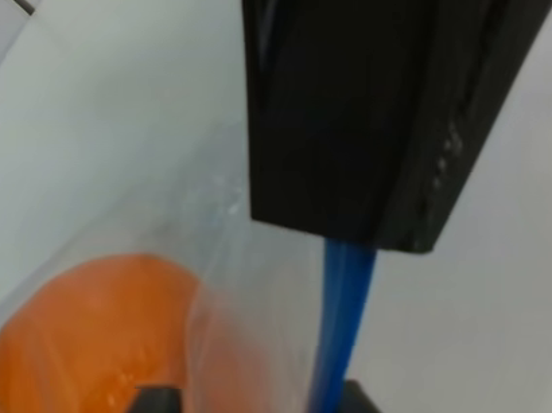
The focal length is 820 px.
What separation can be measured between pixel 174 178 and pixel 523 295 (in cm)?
15.1

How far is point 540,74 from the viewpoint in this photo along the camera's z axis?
10.36 inches

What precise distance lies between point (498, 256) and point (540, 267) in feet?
0.041

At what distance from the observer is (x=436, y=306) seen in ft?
0.840

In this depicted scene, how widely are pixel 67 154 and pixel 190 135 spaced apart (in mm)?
73

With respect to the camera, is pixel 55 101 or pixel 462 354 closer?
pixel 462 354

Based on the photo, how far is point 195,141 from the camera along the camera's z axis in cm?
34.0

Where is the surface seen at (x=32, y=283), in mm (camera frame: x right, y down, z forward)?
(-107, 34, 353)

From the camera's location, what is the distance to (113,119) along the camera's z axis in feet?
1.228

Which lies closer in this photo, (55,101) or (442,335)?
(442,335)

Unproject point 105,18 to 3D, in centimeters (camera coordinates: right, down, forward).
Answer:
(-8.6, -9.5, 41.2)

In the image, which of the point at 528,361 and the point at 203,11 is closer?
the point at 528,361

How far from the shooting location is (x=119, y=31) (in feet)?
1.315

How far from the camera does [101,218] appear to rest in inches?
13.74

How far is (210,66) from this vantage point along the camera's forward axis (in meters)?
0.354

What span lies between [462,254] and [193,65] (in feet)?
0.524

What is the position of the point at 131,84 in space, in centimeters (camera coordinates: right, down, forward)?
(-6.7, -5.7, 37.8)

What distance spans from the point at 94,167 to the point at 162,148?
0.125 feet

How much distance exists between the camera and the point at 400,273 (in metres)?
0.264

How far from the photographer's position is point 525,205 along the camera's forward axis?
0.253 meters

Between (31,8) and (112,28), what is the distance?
66 millimetres
